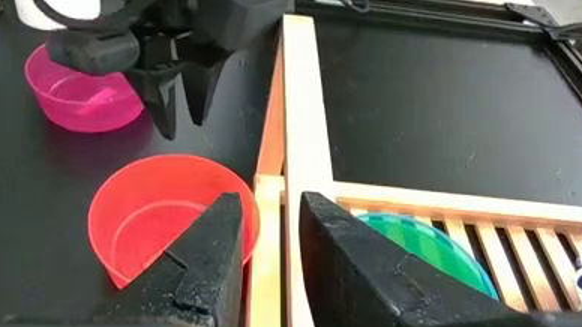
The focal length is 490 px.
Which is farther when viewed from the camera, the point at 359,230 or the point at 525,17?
the point at 525,17

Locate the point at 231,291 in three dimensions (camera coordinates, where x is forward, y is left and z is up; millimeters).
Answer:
(78, 10, -20)

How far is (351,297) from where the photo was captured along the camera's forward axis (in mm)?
77

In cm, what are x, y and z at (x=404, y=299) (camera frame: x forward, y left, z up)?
(6.6, -1.4, -1.7)

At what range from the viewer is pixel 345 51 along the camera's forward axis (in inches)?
24.25

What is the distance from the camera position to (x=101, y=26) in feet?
0.87

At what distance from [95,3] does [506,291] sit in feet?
1.76

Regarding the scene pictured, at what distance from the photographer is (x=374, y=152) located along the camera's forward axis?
1.591 feet

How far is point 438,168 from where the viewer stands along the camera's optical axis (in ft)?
1.59

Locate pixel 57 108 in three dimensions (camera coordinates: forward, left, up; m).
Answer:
(0.420, 0.210, 0.049)

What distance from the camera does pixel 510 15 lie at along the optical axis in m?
0.75

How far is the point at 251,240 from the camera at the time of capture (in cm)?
35.3

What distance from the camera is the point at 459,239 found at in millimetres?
417

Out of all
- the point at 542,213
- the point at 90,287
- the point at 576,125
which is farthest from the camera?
the point at 576,125

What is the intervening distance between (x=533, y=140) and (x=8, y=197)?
51.2 cm

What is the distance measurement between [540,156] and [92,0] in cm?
53.5

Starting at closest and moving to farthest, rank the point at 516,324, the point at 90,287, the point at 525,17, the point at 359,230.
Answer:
the point at 516,324 → the point at 359,230 → the point at 90,287 → the point at 525,17

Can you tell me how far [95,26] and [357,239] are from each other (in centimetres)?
23.6

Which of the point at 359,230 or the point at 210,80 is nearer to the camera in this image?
the point at 359,230

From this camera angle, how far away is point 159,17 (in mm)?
294

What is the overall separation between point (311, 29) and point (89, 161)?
23.7 cm

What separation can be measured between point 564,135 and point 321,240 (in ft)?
1.81

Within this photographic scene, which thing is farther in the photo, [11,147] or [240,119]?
[240,119]
